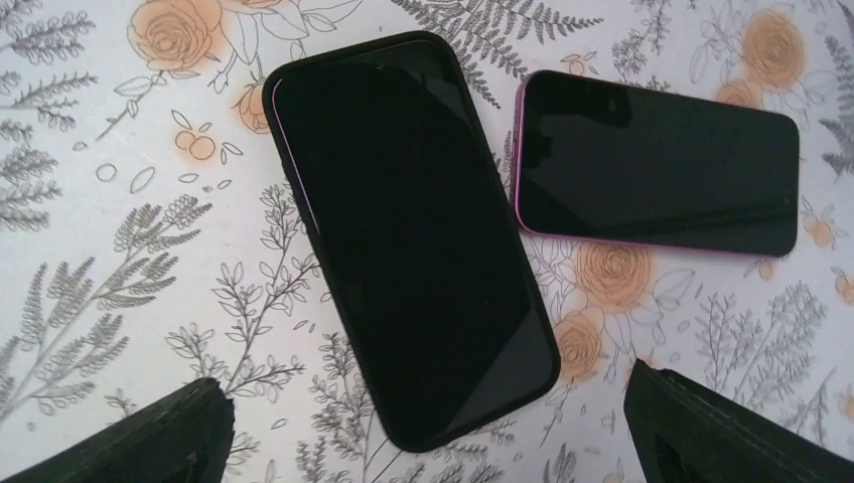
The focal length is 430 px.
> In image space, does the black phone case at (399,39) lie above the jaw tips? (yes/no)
Yes
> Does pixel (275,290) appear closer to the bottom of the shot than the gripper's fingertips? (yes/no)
No
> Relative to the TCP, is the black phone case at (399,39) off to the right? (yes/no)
No
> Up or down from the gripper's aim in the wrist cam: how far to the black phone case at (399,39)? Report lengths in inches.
up 2.8
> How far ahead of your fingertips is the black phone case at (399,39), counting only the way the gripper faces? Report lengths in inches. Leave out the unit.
4.4
